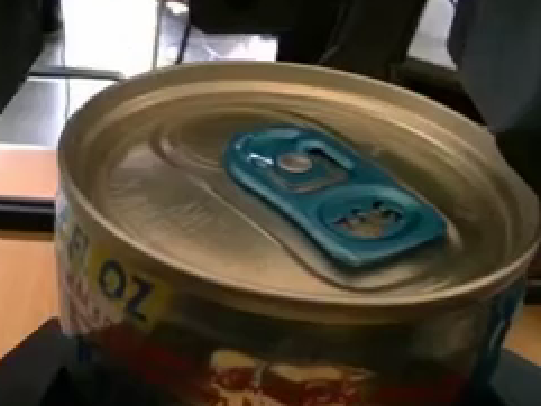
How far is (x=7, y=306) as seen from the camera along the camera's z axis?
0.44m

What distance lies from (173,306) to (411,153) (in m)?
0.04

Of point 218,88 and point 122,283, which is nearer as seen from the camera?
point 122,283

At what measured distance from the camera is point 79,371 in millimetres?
80

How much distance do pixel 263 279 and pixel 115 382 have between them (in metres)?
0.02

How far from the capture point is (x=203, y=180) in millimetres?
86

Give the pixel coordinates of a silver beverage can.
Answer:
(301,259)

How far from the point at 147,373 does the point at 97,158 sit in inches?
1.03

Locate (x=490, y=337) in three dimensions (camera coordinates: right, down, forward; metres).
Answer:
(0.023, 0.015, 0.082)

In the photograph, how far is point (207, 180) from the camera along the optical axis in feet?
0.28

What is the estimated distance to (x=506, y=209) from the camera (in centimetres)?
8.9

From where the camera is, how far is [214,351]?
7.2cm

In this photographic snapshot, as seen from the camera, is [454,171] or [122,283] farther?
[454,171]

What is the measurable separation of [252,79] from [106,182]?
0.089 ft

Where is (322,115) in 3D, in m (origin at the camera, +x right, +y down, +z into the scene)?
(0.006, -0.012, 0.101)

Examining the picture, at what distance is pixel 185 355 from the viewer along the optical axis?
0.07 m

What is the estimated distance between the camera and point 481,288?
7.5cm
